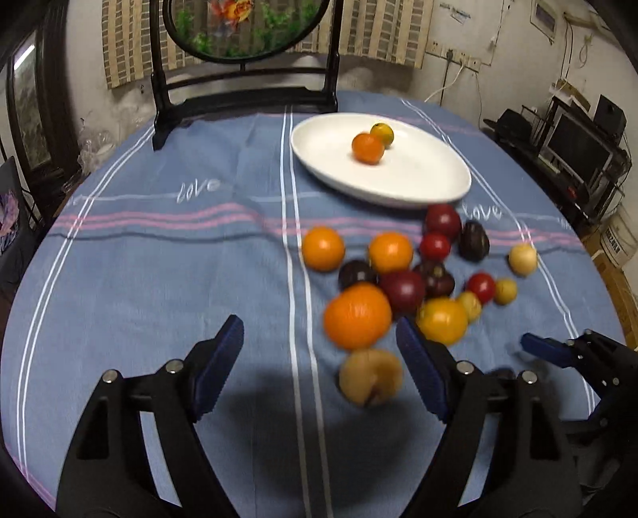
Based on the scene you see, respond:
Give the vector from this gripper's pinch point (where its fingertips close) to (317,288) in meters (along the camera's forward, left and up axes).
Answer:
(0.061, 0.001, 0.007)

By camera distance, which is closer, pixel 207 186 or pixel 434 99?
pixel 207 186

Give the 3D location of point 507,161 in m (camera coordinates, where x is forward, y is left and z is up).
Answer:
(0.398, -0.420, 0.205)

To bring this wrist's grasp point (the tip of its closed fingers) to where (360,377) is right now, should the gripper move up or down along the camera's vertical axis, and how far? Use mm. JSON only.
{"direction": "down", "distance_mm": 38}

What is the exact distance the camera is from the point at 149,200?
250mm

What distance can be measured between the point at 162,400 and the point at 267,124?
448mm

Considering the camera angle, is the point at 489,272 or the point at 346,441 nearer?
the point at 346,441

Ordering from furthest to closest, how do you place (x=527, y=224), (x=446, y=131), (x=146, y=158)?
(x=446, y=131), (x=146, y=158), (x=527, y=224)

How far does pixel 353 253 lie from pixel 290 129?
286mm

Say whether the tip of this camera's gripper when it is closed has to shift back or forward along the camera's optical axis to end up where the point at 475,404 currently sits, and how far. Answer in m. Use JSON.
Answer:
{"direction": "back", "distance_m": 0.079}

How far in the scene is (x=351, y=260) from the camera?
0.193 metres

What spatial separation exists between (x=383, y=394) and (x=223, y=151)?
14.01 inches

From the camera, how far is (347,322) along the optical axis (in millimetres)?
142

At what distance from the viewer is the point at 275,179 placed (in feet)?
0.926

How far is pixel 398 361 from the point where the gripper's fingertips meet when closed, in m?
0.063

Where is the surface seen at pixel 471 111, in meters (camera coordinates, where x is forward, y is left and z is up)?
(0.989, -0.847, 0.779)

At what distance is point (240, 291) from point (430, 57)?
4.217 feet

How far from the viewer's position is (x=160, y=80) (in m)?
0.306

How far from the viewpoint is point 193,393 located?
6.1 cm

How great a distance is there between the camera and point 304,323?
0.174 meters

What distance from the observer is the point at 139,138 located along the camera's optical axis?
36.2 centimetres

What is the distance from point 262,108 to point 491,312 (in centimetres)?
52.7

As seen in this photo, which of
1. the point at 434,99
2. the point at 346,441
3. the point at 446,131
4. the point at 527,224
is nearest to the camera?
the point at 346,441

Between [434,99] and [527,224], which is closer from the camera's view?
[527,224]

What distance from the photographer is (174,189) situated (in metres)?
0.266

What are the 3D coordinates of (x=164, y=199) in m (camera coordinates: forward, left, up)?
(0.253, 0.188, 0.065)

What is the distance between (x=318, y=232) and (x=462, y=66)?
1328 millimetres
